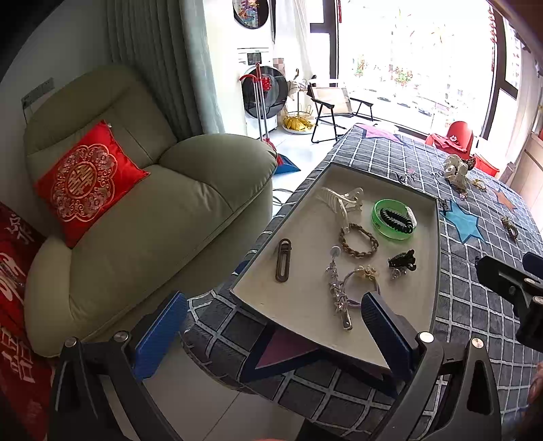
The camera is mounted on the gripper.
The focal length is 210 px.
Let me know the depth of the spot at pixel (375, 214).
28.6 cm
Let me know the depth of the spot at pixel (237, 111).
105.4 cm
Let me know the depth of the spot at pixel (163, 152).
82.6 cm
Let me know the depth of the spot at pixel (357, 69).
155.6 cm
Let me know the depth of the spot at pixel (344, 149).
47.6 cm
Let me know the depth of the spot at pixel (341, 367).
16.9 cm
